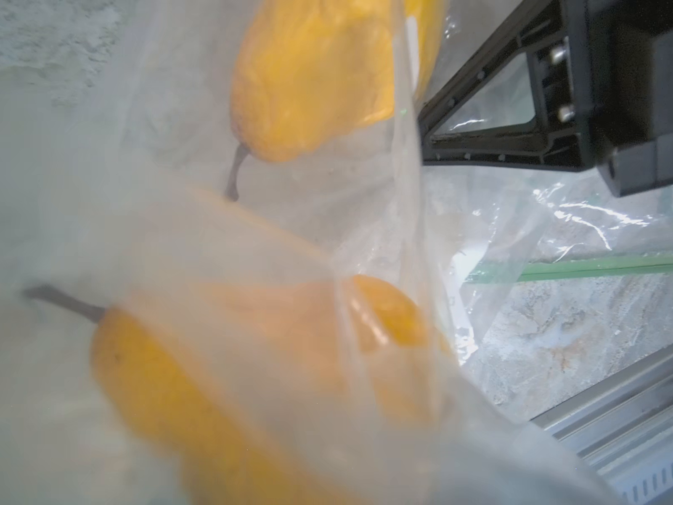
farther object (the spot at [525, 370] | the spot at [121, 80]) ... the spot at [525, 370]
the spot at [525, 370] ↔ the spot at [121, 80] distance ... 30 centimetres
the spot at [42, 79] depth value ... 12 centimetres
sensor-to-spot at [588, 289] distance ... 22 centimetres
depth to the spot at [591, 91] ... 11 centimetres
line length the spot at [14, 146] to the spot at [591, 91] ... 24 centimetres
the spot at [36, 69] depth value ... 12 centimetres
